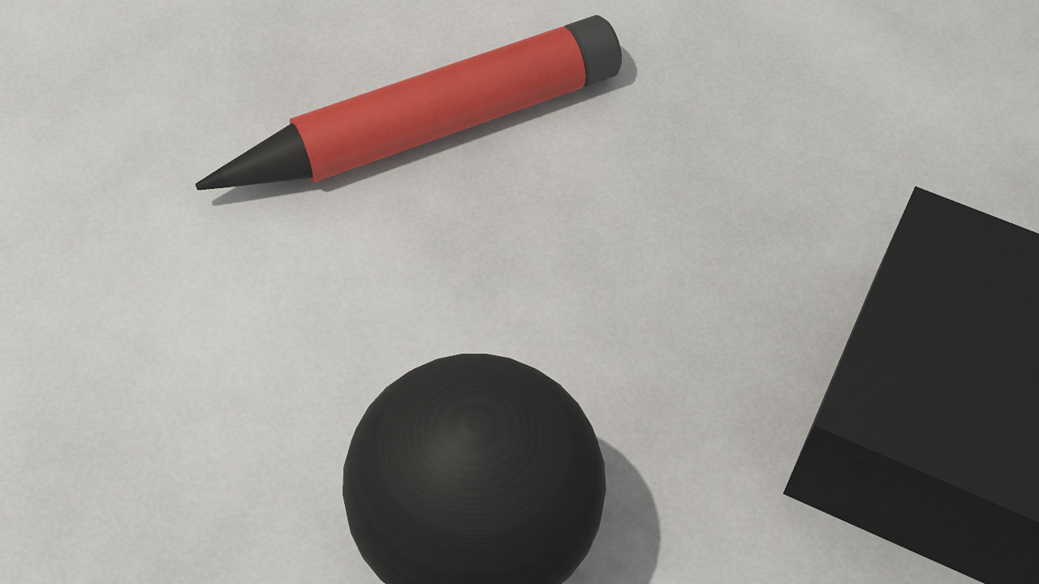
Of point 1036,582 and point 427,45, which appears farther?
point 427,45

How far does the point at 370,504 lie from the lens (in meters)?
0.194

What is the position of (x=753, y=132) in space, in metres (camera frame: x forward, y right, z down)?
(0.271, 0.046, -0.032)

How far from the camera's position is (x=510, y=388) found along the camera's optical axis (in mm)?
197

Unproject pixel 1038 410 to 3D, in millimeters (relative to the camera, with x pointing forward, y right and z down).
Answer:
(211, 80, 18)

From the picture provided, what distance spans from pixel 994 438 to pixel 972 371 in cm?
1.2

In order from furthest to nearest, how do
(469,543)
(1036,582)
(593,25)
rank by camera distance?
(593,25)
(1036,582)
(469,543)

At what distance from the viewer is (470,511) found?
188 millimetres

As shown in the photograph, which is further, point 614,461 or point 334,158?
point 334,158

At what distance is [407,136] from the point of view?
0.259 meters

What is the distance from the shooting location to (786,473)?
0.762 ft

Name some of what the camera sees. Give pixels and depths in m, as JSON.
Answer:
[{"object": "marker", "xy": [428, 106], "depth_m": 0.258}]

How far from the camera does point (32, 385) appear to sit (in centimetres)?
23.8

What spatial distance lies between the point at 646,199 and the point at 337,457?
7.8 centimetres

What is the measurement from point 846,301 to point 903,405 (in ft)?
0.142

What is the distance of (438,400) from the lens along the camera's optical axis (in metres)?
0.195

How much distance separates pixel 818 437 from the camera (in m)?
0.211

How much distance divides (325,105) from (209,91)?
2.3 centimetres
